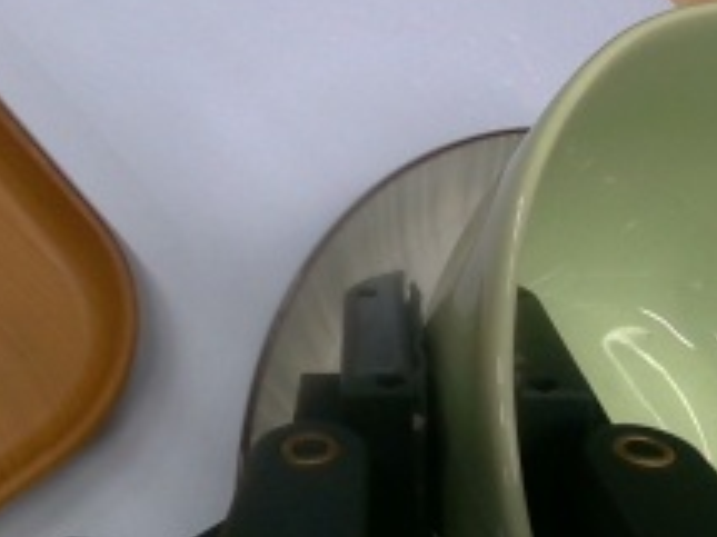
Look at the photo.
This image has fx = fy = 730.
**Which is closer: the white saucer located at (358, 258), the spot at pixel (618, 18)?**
Closer: the white saucer located at (358, 258)

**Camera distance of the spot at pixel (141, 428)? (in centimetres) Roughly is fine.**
15cm, roughly.

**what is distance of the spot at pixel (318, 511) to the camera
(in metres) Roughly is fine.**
The camera is 0.06m from the spot at pixel (318, 511).

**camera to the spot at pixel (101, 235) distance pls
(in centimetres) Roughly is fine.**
It's roughly 15cm from the lens.

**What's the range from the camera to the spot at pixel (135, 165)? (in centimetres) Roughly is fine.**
17cm.

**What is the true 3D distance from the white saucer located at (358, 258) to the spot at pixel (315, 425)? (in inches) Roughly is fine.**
They're about 3in apart.

